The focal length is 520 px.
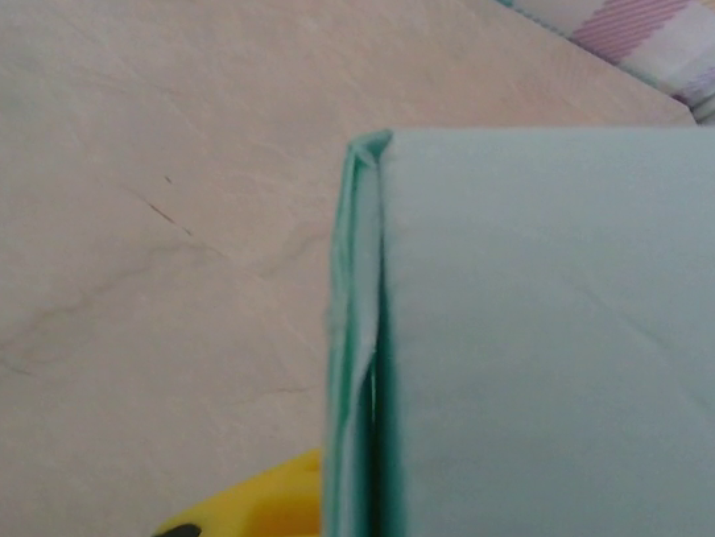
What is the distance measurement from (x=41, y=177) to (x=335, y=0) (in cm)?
20.6

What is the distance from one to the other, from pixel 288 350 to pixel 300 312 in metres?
0.017

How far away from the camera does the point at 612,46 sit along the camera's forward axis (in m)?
0.538

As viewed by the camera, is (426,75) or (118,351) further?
(426,75)

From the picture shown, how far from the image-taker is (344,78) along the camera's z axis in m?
0.277

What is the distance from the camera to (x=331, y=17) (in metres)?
0.295

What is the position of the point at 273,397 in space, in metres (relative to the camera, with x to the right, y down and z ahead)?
(-0.029, 0.045, 0.180)

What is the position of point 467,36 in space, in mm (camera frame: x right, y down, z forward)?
(81, -170, 375)

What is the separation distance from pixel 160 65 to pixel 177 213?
0.070 m

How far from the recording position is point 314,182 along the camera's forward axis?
0.234 metres

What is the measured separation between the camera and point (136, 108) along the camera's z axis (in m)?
0.202

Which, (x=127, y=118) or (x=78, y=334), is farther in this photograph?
(x=127, y=118)

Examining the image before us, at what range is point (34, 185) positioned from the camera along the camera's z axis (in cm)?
16.9

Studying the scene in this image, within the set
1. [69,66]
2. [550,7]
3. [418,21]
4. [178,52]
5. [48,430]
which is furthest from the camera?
[550,7]

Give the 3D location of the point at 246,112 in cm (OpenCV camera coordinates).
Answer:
(-4.9, -6.9, 23.0)

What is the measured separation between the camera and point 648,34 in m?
0.532

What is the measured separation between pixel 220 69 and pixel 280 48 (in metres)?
0.041

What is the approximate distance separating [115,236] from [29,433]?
0.215ft

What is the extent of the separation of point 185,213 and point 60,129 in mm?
50

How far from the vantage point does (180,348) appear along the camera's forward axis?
0.560 ft

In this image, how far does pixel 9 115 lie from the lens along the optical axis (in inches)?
6.88

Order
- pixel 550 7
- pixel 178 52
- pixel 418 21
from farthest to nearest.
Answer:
pixel 550 7 → pixel 418 21 → pixel 178 52

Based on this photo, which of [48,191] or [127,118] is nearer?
[48,191]
